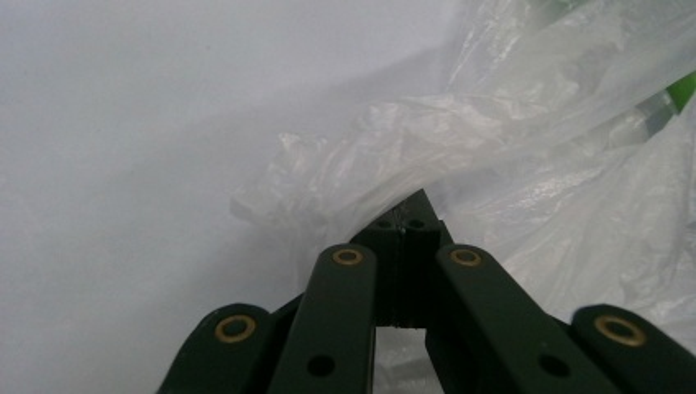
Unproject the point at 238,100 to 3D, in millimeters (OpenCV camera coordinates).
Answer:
(-34, -30, 110)

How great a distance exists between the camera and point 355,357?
0.167 ft

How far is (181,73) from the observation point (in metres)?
0.108

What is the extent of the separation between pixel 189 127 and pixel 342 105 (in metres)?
0.047

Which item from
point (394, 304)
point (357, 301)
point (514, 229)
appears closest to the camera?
point (357, 301)

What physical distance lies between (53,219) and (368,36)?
11.0 centimetres

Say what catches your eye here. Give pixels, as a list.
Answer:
- crumpled film [345, 176]

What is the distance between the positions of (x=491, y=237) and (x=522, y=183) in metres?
0.021

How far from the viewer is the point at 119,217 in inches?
3.72

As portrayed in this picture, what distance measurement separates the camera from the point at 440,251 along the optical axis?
7.6 centimetres

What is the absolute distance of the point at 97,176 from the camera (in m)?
0.095

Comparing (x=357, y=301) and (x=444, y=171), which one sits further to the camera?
(x=444, y=171)

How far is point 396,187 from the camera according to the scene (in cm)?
9.7

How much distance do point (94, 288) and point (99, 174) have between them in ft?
0.098

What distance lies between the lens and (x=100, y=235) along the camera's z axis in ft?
0.303

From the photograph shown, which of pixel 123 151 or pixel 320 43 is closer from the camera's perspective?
pixel 123 151

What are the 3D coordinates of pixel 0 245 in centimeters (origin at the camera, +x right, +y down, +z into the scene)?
(-8.5, 1.2, 8.6)

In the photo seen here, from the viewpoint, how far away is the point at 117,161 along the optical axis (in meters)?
0.097
